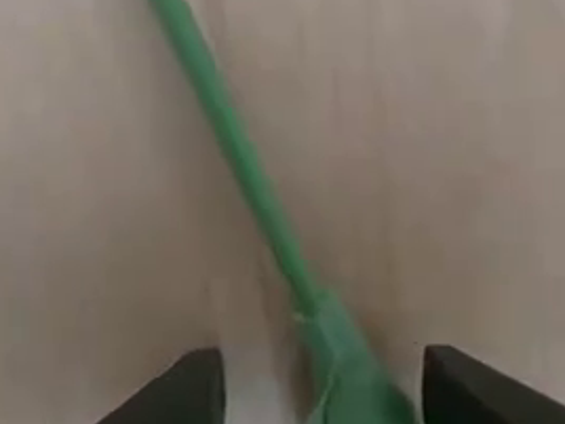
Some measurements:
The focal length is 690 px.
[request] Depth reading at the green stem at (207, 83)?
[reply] Looks like 9.6 cm.
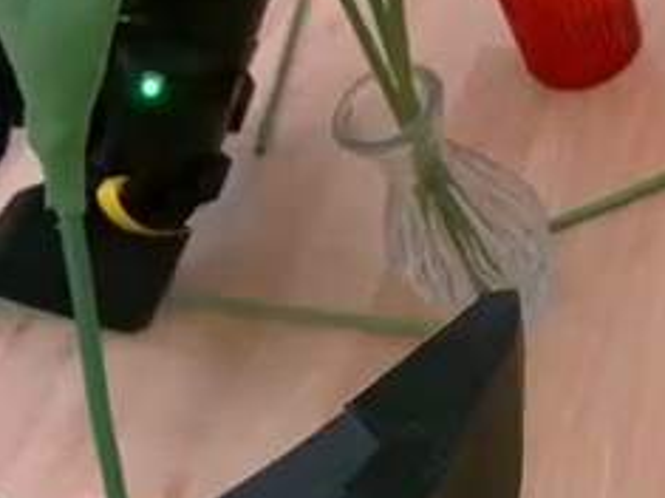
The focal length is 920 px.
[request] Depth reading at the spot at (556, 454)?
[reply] Looks like 32.0 cm.
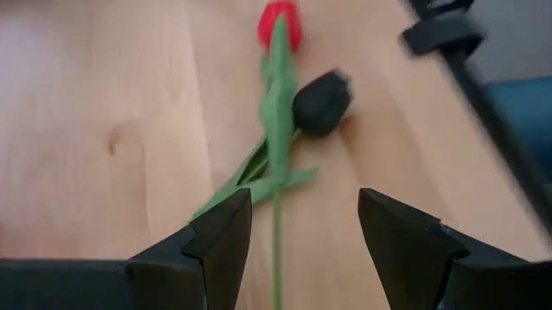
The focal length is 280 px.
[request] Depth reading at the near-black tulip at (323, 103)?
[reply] Looks like 17.7 cm.
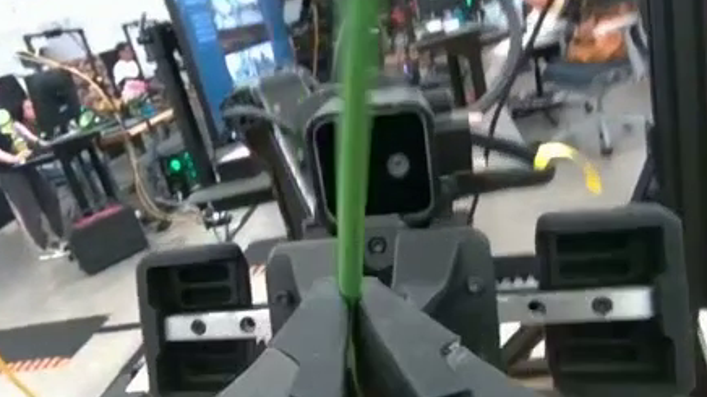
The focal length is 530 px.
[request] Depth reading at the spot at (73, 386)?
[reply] Looks like 248.6 cm.
